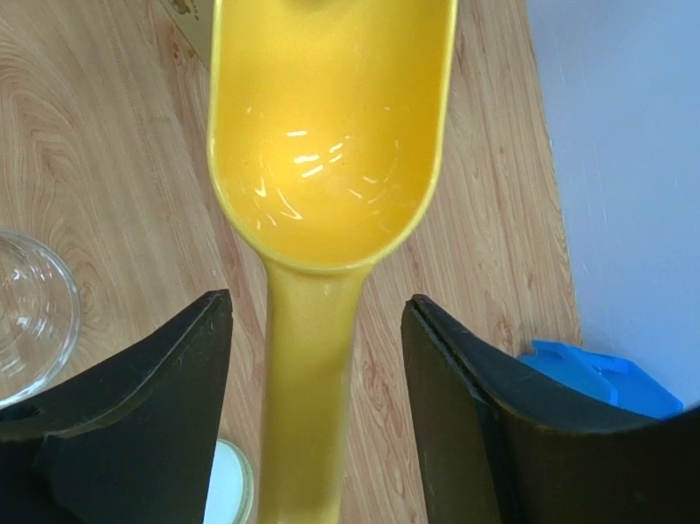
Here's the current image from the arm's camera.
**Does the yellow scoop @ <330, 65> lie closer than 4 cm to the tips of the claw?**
No.

